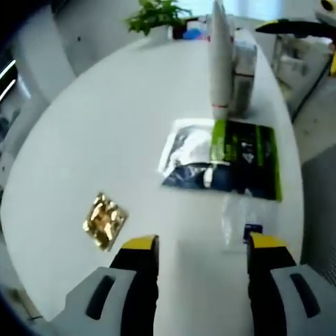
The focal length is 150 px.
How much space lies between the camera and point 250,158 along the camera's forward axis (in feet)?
0.552

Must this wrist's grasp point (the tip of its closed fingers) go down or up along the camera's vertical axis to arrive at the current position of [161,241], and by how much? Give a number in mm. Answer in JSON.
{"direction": "down", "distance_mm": 26}

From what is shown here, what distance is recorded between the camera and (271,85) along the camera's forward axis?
24.9 cm

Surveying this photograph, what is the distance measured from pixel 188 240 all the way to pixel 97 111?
36.6cm

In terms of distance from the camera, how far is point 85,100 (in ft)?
1.396

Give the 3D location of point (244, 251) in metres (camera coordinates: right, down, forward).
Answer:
(0.074, 0.087, 0.121)

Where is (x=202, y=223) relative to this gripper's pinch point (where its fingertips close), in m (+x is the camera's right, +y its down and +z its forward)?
(0.013, 0.006, 0.028)

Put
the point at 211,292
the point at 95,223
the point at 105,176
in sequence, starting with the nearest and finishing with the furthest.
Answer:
the point at 211,292
the point at 95,223
the point at 105,176

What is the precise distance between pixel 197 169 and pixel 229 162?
4.1 centimetres

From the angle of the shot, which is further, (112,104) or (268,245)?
(112,104)

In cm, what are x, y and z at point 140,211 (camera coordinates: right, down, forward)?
(-3.5, 5.2, 17.5)

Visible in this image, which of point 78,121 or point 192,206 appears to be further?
point 78,121

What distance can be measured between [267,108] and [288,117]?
0.045 metres

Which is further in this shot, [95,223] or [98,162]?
[98,162]

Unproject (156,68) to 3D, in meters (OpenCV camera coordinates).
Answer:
(-0.053, -0.315, 0.402)

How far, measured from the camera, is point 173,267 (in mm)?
132

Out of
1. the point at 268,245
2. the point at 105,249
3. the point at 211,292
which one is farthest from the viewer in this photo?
the point at 105,249

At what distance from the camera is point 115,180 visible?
209 millimetres

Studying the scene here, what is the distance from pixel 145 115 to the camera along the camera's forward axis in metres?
0.269

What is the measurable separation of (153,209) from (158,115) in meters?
0.168

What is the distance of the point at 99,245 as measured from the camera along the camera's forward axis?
6.47 inches

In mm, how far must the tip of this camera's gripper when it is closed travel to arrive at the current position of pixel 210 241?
34

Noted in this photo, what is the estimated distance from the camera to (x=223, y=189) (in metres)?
0.160

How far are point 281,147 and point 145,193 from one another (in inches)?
7.83

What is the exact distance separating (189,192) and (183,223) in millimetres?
36

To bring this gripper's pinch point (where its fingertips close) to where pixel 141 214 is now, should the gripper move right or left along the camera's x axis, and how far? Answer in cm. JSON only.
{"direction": "left", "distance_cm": 5.7}

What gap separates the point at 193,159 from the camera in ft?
0.621
